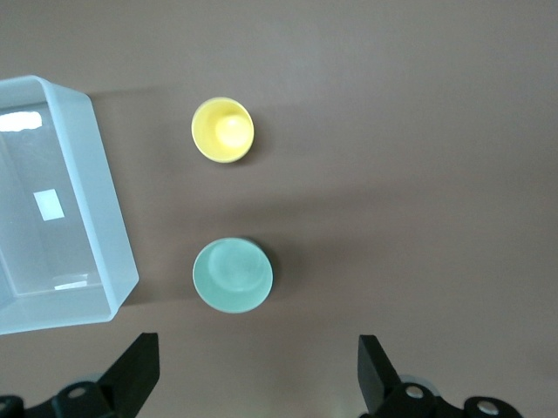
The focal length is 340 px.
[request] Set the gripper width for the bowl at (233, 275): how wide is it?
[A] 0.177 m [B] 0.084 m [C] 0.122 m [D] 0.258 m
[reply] C
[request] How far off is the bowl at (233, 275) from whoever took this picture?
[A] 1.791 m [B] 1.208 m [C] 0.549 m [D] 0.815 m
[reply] C
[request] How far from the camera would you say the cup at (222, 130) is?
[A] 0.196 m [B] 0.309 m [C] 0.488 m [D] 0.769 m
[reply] C
